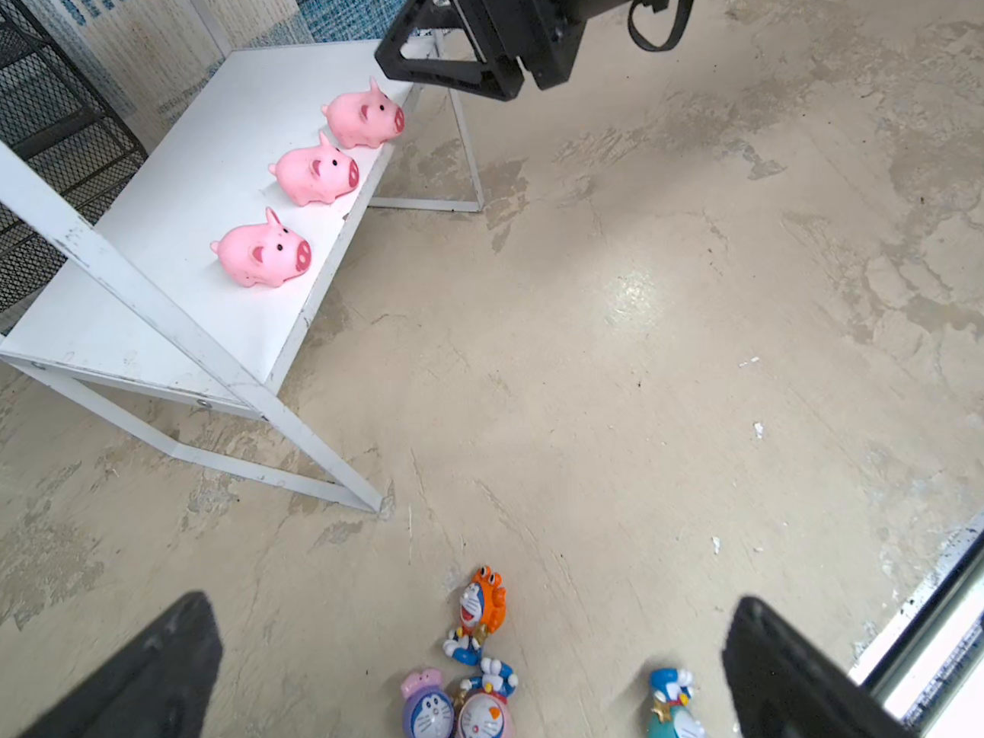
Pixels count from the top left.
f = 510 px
[request] If this picture were rotated 180 degrees, would the orange-hooded figurine at (481,605) end up to the left or right of the blue-hooded figurine at (679,731)?
[reply] right
[request] Suppose a check flags an error unless the blue-hooded figurine at (679,731) sits right of the gripper from the camera's view. Would the check pass?
[reply] yes
